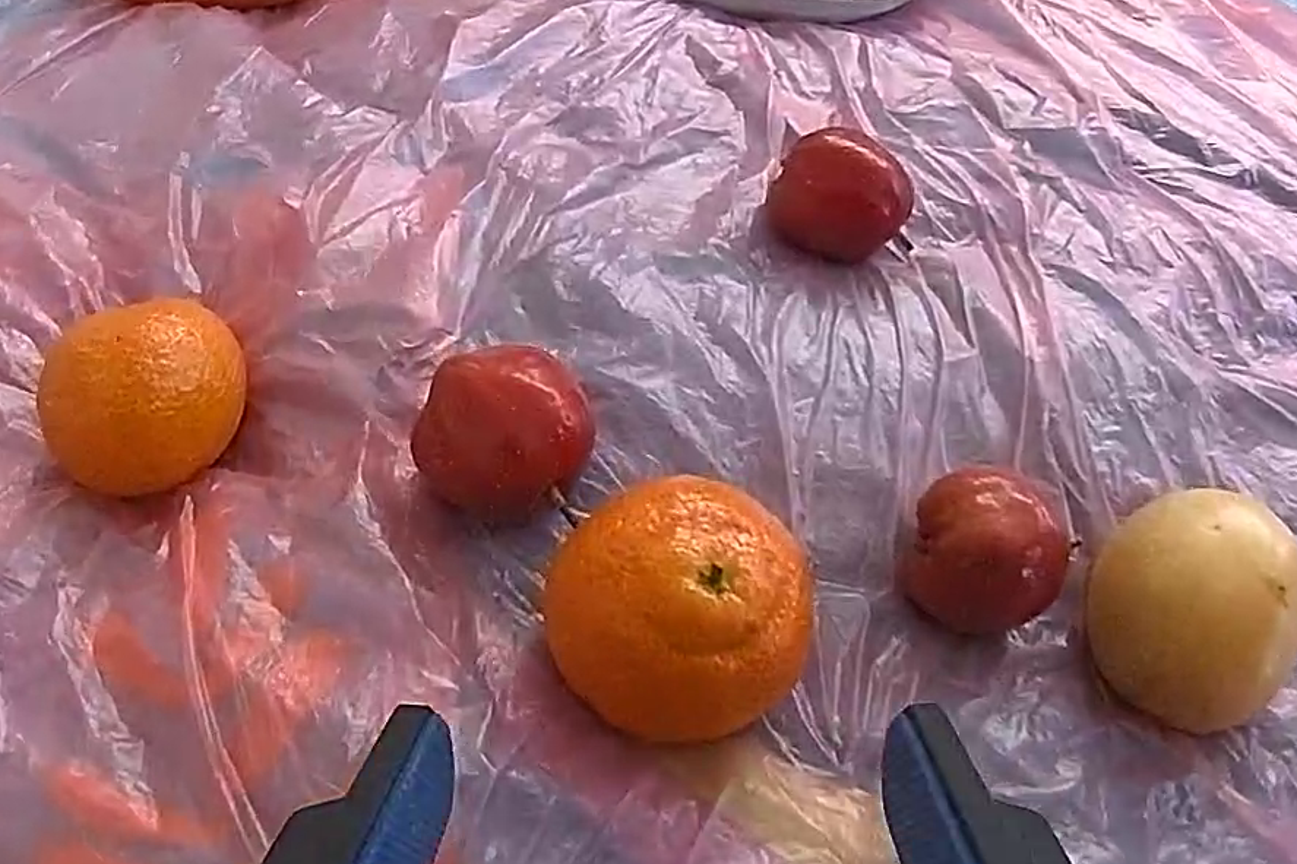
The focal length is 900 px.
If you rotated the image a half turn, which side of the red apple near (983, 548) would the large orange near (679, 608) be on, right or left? right
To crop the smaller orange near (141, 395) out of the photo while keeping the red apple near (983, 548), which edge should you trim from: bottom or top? top
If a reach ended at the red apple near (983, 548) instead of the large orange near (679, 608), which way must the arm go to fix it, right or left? left
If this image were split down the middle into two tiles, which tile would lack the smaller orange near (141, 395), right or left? right
